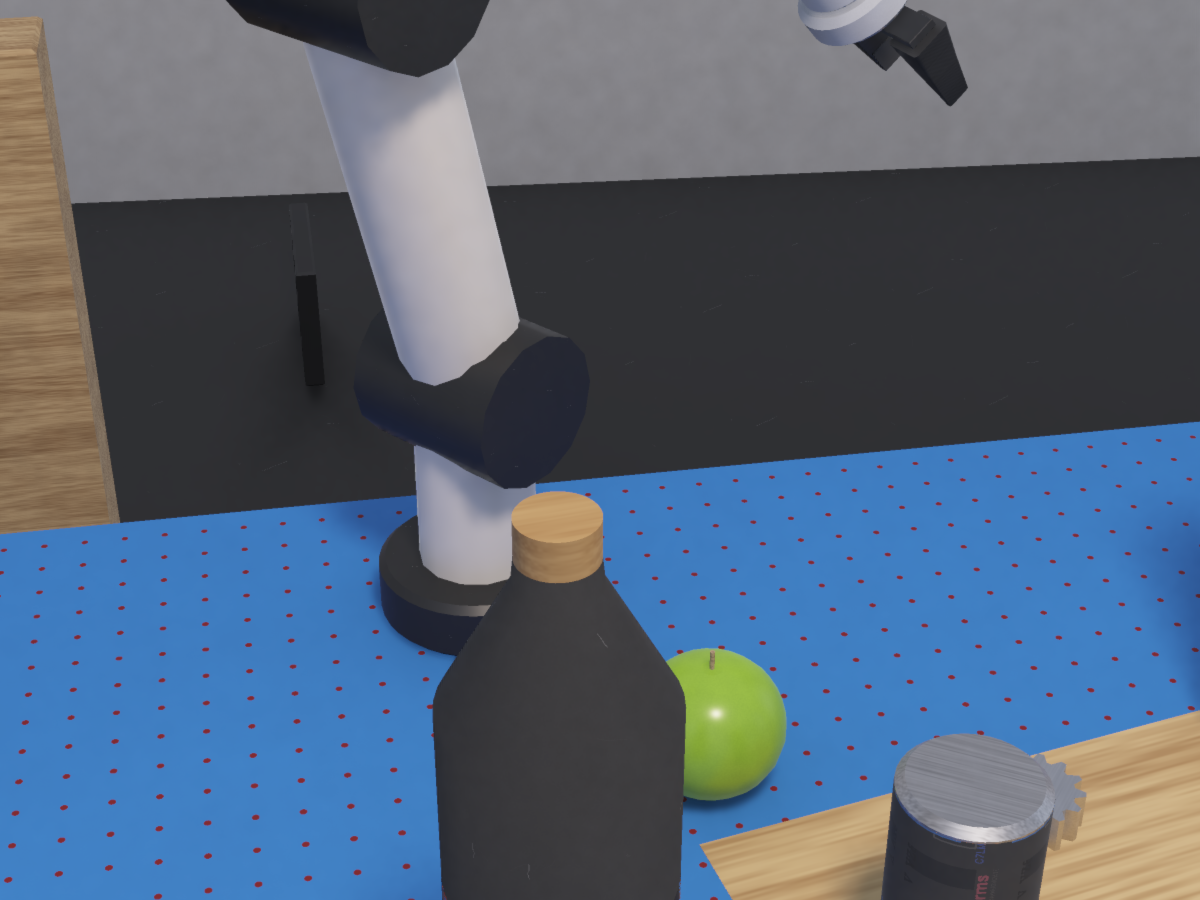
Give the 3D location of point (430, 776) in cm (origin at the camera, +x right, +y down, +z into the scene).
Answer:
(-8.6, 16.5, 99.8)

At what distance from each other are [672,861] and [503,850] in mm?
67

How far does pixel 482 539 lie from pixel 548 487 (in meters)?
0.167

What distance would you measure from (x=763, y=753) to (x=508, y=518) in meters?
0.201

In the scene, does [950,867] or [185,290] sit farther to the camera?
[185,290]

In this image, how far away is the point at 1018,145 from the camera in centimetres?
385.0

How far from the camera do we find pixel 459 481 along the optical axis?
3.423ft

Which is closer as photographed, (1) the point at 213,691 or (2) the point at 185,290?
(1) the point at 213,691

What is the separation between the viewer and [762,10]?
3.649 metres

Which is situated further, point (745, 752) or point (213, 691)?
point (213, 691)

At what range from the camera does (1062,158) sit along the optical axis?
12.713ft

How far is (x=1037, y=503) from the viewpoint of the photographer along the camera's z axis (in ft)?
3.973

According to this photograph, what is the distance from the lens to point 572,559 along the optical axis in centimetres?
63.4

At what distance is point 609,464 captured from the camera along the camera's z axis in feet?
9.644

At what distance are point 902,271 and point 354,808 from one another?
2630mm

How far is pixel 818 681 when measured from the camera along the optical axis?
1064 mm

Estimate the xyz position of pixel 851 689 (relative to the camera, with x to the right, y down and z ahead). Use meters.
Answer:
(0.135, 0.128, 1.058)

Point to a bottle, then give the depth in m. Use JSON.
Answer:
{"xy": [559, 731], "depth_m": 0.645}
